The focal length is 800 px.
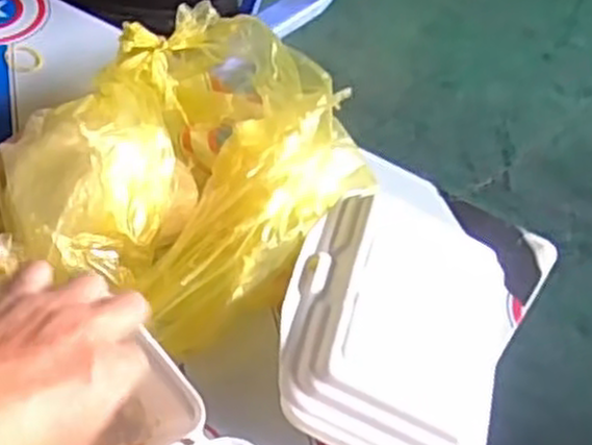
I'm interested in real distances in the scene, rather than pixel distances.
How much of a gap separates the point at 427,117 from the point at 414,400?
1.322 meters

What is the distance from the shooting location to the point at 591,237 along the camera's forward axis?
5.011 ft

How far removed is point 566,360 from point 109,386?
112.5cm

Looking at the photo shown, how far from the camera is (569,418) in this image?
4.022 ft

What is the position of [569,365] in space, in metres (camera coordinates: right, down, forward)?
(0.415, 0.228, 1.323)

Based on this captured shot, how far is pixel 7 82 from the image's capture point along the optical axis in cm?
66.6

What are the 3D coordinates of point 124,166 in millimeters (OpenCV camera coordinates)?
(-106, -34, 482)

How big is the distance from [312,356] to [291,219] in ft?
0.328

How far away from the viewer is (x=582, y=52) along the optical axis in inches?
78.28

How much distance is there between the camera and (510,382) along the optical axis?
1.227 m

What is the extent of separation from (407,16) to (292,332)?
1.632m

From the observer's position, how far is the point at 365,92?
1.766 metres

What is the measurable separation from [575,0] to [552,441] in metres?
1.279

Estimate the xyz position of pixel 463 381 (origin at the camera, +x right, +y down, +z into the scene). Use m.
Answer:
(0.095, 0.094, 0.483)

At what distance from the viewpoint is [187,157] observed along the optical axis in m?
0.641

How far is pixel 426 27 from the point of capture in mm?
1958

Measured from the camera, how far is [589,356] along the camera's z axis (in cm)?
136.4
